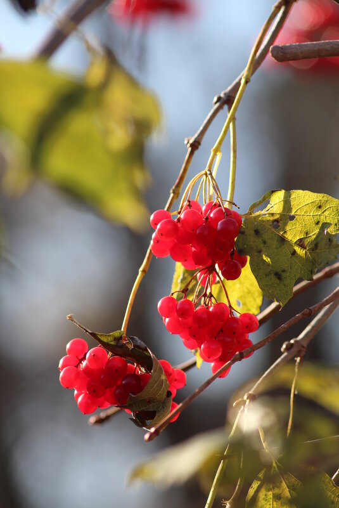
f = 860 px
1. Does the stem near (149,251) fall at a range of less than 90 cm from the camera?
yes
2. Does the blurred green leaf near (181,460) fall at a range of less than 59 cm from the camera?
yes
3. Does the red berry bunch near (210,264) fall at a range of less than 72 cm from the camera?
yes
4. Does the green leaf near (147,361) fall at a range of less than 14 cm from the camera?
no
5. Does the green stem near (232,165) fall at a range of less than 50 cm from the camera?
yes
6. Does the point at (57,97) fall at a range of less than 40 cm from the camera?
yes
